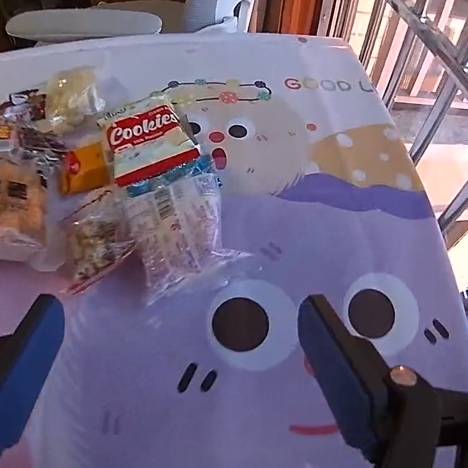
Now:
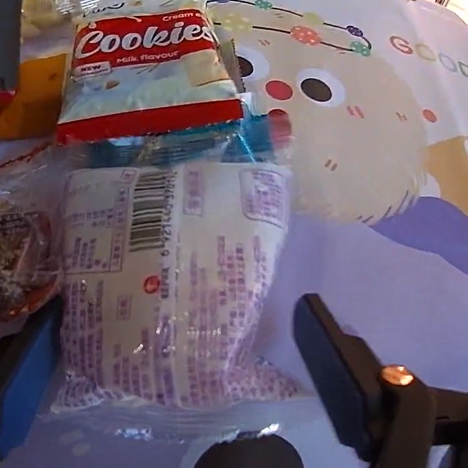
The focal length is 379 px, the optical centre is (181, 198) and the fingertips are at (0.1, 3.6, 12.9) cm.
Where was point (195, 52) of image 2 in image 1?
[170, 130]
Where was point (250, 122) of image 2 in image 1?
[203, 158]
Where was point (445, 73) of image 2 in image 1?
[325, 93]
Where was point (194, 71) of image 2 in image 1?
[172, 139]
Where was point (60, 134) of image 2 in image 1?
[116, 183]
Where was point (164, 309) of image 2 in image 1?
[181, 233]
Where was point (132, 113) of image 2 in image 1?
[149, 166]
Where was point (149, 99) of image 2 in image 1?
[155, 158]
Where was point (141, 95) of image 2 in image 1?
[151, 157]
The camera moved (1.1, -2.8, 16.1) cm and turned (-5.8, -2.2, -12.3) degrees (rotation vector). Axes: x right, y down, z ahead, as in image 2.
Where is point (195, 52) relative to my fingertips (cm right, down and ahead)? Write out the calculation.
Match in image 1: (170, 130)
Lens distortion: too large to triangulate
Depth by eye ~ 14.5 cm
Right of the camera ~ 0.5 cm
Down from the camera ~ -5.9 cm
From the fingertips = (right, down, depth) - fingertips = (0.5, -5.9, 14.5) - (0.1, 3.6, 12.9) = (0.4, -9.5, 1.6) cm
Is that point where the fingertips would close? no
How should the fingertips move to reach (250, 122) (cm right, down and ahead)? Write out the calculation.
Match in image 1: (203, 158)
Lens distortion: too large to triangulate
Depth by eye ~ 14.1 cm
Right of the camera = (x - centre x) * depth / focal length = (250 - 181) * 14.1 / 379 = 2.6 cm
Down from the camera = (y - centre y) * depth / focal length = (122 - 198) * 14.1 / 379 = -2.8 cm
From the fingertips = (right, down, depth) - fingertips = (2.6, -2.8, 14.1) - (0.1, 3.6, 12.9) = (2.5, -6.4, 1.2) cm
Is that point where the fingertips would close? no
